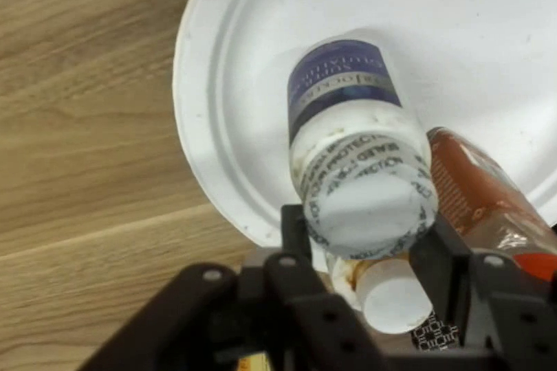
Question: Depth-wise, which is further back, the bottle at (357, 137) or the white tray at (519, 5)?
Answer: the white tray

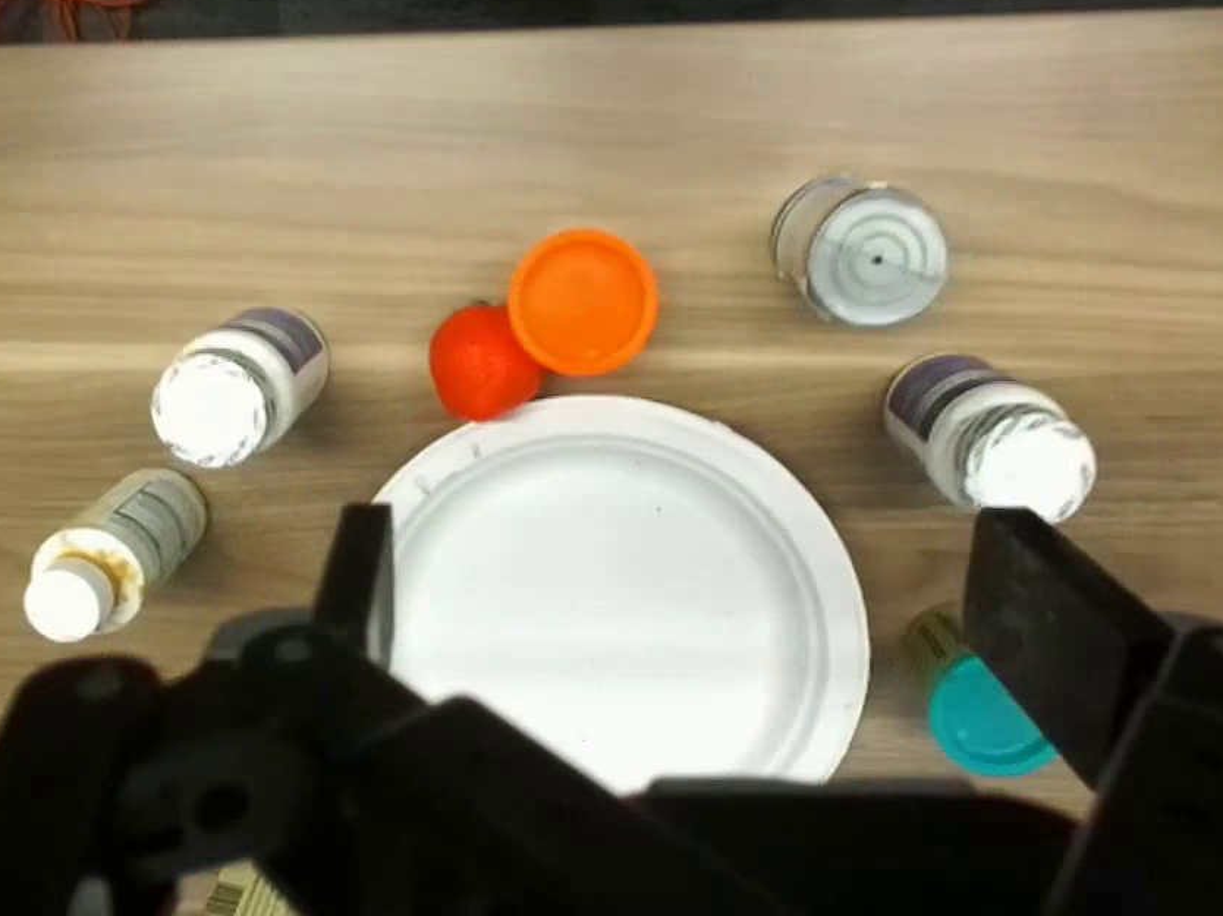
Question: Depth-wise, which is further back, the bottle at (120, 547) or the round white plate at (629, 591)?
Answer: the round white plate

